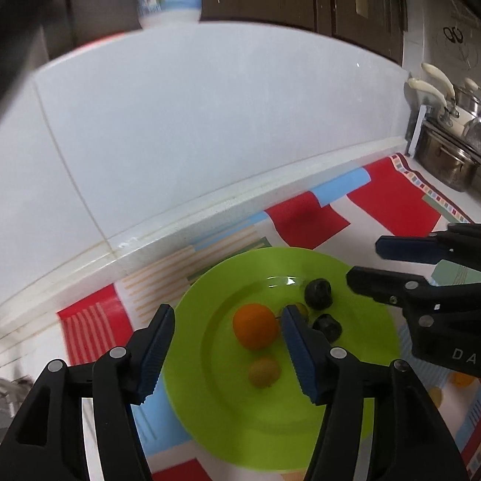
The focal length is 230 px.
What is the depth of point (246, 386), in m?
0.17
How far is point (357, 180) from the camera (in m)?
0.34
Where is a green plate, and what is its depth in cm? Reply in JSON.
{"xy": [268, 430], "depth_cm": 13.7}
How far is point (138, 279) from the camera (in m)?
0.23
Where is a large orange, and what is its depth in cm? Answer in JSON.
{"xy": [256, 328], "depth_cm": 17.2}
